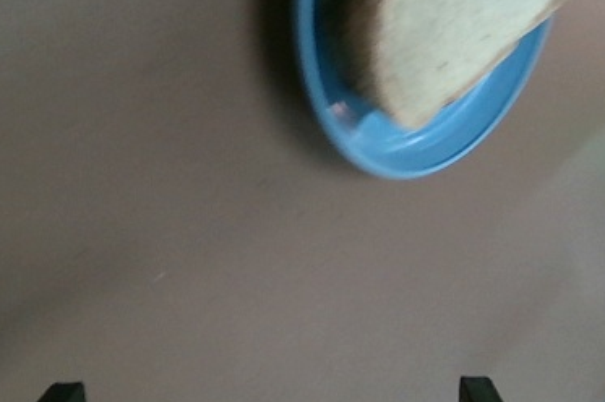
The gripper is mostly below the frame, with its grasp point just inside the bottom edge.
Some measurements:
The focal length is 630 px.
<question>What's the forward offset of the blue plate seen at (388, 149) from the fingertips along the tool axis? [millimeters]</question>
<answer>Approx. 190 mm.</answer>
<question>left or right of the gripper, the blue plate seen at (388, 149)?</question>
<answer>Right, I think.</answer>
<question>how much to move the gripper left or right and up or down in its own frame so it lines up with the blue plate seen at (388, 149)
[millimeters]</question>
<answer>The gripper should go 50 mm to the right and 49 mm up.</answer>
